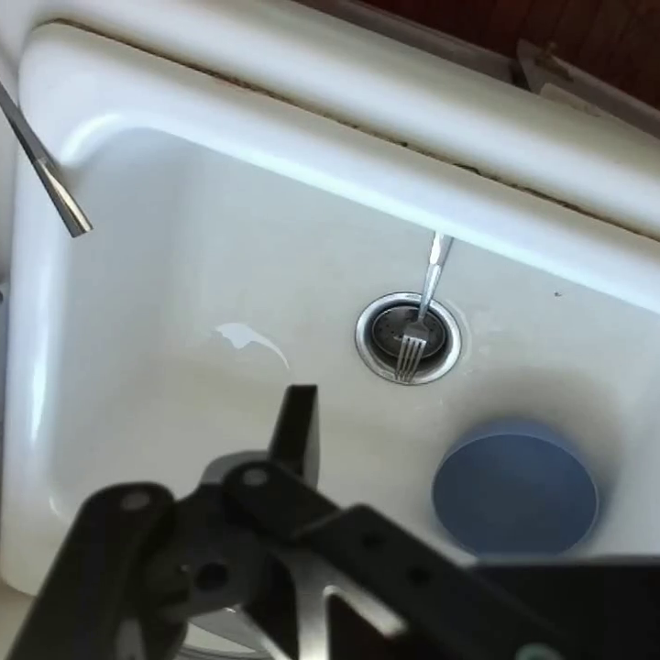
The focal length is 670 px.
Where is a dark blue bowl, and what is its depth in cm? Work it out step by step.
Location: (517, 500)
Opposite edges: (432, 486), (597, 486)
Apparent size = 597 - 432 = 165 px
Physical size ~ 17.2 cm
Depth = focal length * physical size / apparent size = 670 * 17.2 / 165 = 69.8 cm
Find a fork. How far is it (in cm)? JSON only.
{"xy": [24, 127], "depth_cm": 44.8}
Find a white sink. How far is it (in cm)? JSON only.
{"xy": [423, 189], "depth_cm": 43.0}
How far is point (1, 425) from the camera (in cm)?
60.3
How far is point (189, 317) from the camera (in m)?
0.733
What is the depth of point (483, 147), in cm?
42.0
